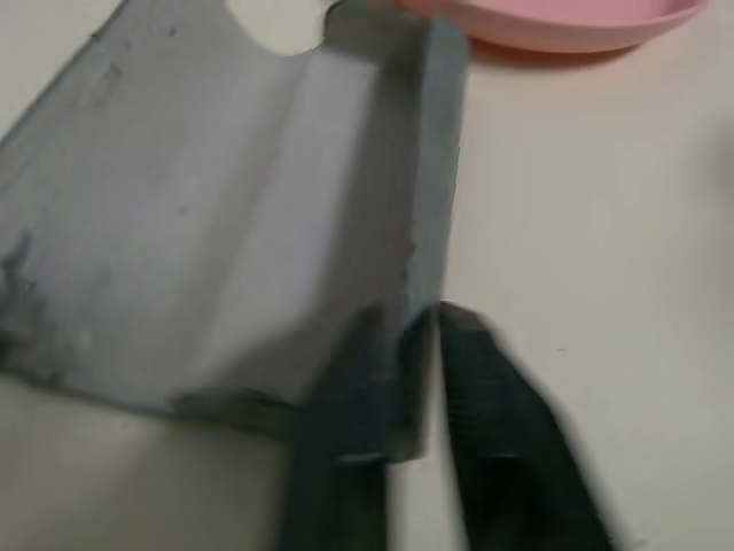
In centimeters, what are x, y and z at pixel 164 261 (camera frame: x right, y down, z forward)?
(-5.7, -0.4, 12.6)

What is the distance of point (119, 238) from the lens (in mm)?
123

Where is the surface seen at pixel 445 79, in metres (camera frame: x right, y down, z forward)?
(0.024, -0.061, 0.140)

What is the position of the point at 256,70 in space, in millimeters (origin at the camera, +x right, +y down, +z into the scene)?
(-42, -78, 170)

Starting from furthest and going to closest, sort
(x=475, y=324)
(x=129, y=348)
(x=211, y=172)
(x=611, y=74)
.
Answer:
(x=611, y=74) > (x=211, y=172) > (x=129, y=348) > (x=475, y=324)

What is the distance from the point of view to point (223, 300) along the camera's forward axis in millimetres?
123

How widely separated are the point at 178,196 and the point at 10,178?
4.1 cm

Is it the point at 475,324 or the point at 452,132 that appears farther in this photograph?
the point at 452,132

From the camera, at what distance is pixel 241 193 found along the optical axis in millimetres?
142

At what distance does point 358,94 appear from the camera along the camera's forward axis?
0.17 metres

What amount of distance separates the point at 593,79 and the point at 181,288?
18.9cm

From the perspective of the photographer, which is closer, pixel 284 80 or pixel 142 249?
pixel 142 249

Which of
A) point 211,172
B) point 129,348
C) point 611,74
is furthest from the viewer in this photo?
point 611,74

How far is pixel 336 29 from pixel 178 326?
12.4 cm

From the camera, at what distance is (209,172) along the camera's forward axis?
144mm

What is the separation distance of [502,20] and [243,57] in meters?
0.10

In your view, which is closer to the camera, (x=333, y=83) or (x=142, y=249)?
(x=142, y=249)

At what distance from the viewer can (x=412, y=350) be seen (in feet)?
0.27

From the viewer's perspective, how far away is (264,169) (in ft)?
0.48

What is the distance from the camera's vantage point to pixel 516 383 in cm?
7.1

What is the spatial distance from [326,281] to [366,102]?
3.03 inches

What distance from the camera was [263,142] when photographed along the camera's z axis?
15.4cm

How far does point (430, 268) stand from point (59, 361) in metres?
0.09
